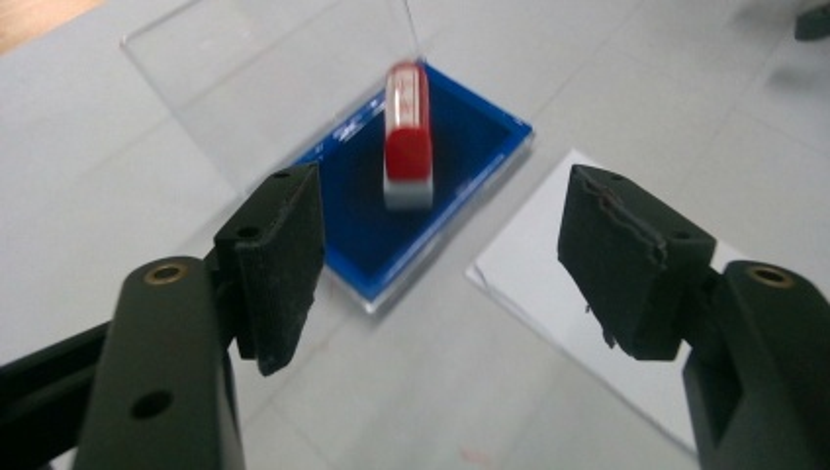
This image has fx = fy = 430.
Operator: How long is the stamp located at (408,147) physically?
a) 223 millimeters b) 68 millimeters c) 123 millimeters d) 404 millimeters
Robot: b
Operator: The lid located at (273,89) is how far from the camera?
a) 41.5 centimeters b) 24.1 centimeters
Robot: b
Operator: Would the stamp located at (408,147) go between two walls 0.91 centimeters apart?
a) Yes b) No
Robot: b
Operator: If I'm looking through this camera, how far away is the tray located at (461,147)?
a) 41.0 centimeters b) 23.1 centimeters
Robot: b
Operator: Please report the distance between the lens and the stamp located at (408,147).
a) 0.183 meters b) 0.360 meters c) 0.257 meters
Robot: a
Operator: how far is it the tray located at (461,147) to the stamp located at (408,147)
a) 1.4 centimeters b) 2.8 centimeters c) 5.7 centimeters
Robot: c
